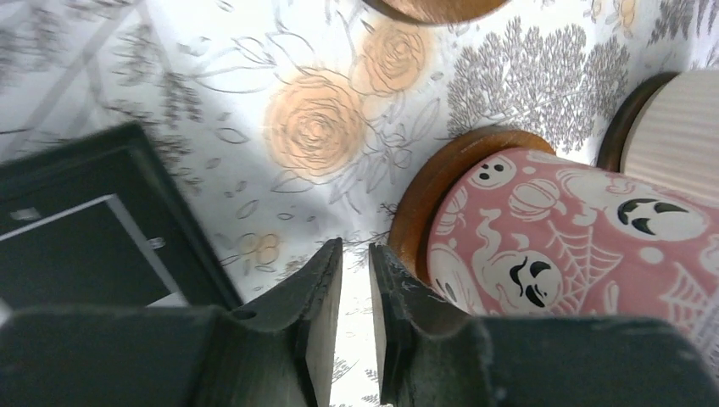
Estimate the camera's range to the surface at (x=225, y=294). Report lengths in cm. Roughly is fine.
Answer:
about 12 centimetres
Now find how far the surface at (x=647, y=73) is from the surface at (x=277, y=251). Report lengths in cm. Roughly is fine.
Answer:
about 24 centimetres
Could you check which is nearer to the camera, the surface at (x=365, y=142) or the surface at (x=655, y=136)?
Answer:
the surface at (x=365, y=142)
